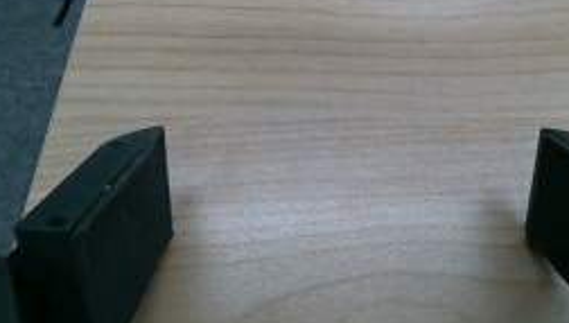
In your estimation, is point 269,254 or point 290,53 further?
point 290,53

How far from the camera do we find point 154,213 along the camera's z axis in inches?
3.38

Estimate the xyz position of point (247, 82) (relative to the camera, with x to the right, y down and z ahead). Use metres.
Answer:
(-0.009, -0.020, 0.122)

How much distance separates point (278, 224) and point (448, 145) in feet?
0.14

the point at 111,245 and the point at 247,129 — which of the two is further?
the point at 247,129

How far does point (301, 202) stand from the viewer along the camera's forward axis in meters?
0.11

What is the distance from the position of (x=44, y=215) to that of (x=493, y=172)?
3.54 inches

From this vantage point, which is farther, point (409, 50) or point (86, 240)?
point (409, 50)

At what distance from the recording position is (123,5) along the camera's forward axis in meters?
0.14

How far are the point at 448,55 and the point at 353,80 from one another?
26 mm

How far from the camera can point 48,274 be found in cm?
6.5

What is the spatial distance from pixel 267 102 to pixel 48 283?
6.7 centimetres

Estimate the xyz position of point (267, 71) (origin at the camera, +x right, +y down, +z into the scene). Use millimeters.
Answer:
(-4, -23, 123)

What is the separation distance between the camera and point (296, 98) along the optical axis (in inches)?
4.71

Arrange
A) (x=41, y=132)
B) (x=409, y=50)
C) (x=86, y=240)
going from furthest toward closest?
(x=41, y=132) > (x=409, y=50) > (x=86, y=240)

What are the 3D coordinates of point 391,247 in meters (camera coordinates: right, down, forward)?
(0.023, 0.018, 0.103)

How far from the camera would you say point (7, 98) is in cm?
101.6

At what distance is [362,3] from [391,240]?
2.61 inches

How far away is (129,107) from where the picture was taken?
4.75 inches

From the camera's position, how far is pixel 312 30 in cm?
12.8

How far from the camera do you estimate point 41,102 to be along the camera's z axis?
1.01m

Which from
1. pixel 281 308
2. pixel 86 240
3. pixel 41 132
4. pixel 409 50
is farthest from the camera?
pixel 41 132

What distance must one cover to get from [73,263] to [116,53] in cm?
7.8
